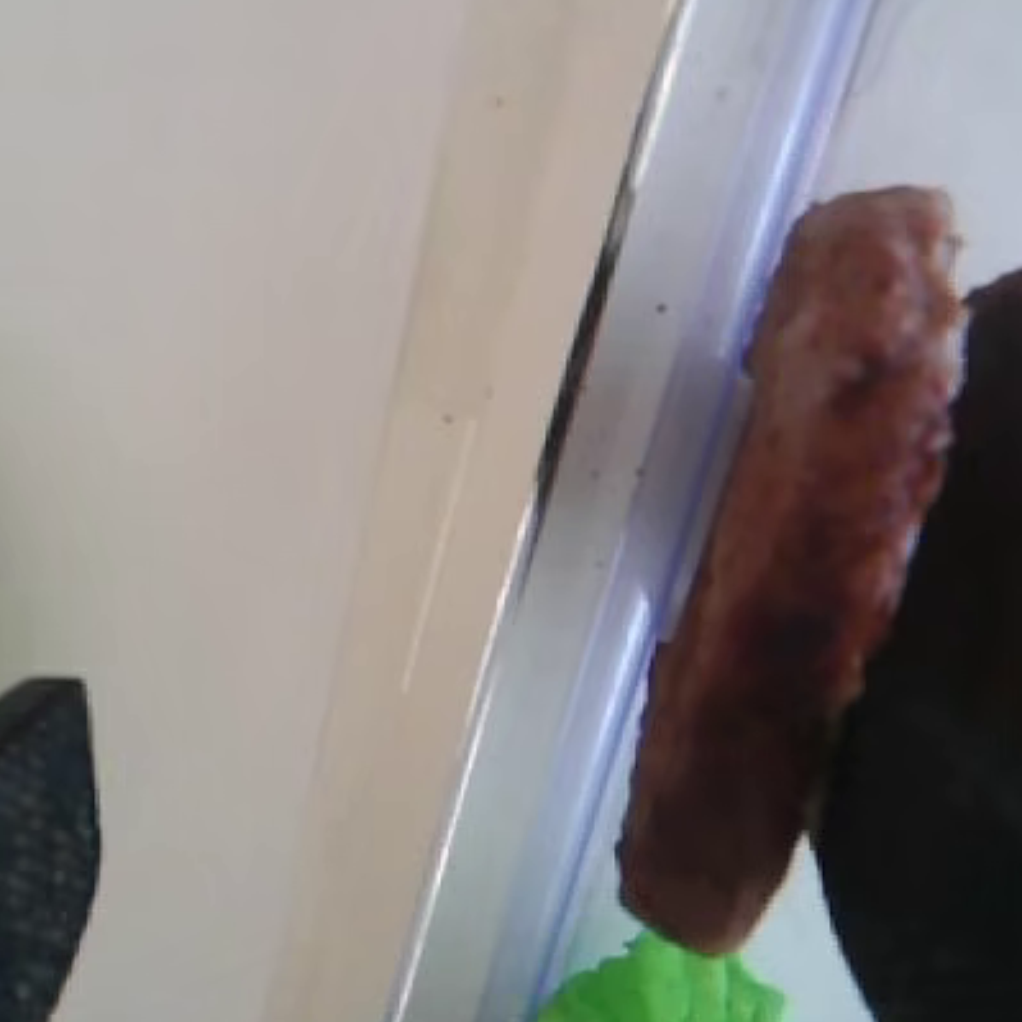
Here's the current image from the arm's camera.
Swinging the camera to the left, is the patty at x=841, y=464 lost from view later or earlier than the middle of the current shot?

earlier

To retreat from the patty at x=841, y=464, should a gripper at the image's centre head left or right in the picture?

left

